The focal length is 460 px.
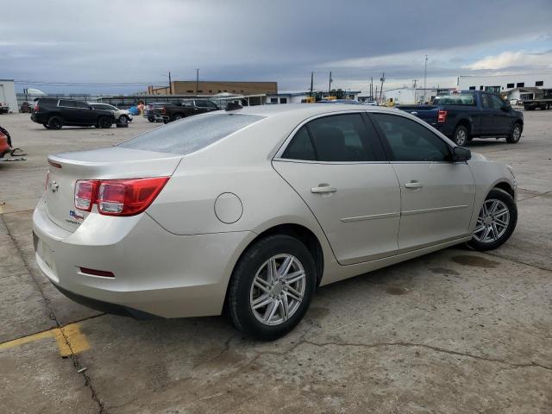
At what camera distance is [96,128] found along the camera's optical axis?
28141 millimetres

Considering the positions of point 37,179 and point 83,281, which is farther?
point 37,179

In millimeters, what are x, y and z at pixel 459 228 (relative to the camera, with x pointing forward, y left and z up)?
(4414, -1753, -210)

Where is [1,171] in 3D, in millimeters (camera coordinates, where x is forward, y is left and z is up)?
(10984, 6540, 852)

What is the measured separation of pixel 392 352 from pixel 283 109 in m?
1.92

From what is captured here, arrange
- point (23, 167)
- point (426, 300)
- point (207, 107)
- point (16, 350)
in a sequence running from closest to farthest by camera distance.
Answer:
point (16, 350) < point (426, 300) < point (23, 167) < point (207, 107)

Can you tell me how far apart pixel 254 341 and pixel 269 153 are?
128 centimetres

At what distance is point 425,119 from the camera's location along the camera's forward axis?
13938mm

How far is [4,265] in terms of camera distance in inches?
185

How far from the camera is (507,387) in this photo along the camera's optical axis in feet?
8.55

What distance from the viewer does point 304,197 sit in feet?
10.2

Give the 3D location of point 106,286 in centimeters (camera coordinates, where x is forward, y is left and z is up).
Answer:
(260, 96, -45)

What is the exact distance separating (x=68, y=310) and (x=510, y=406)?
3170 millimetres

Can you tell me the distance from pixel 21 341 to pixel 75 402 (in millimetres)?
941

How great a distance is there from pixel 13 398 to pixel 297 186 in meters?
2.08

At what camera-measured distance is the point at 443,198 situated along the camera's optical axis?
4.14 meters

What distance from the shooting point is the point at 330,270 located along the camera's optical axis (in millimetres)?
3441

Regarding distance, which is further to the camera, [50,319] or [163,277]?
[50,319]

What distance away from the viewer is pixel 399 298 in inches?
149

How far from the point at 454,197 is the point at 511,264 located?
0.98 m

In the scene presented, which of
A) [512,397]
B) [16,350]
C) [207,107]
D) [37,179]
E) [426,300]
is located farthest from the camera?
[207,107]

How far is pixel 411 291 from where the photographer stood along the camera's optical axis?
391cm
